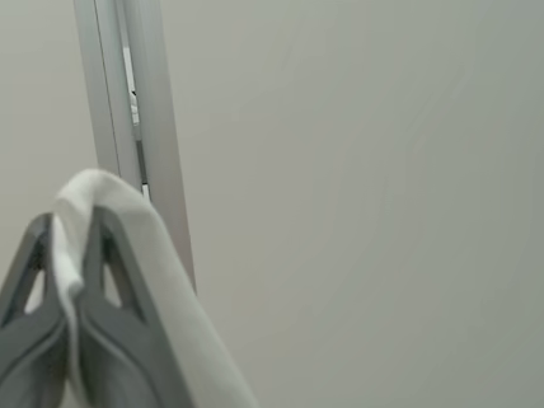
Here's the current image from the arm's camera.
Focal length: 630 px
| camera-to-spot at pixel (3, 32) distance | 49.2 centimeters |
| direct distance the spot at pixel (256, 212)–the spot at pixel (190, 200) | 5.5 centimeters |
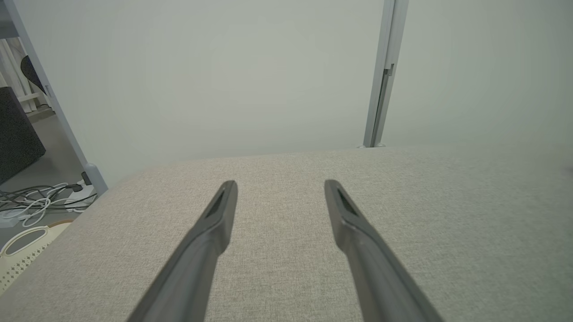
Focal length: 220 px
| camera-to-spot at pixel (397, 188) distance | 31.7 centimeters |
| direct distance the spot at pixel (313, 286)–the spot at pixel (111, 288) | 19.9 centimeters |
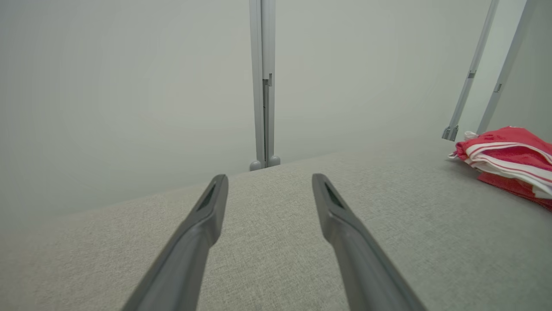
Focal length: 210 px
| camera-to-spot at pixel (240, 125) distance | 62.1 centimeters |
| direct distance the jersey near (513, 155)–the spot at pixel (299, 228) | 35.9 centimeters |
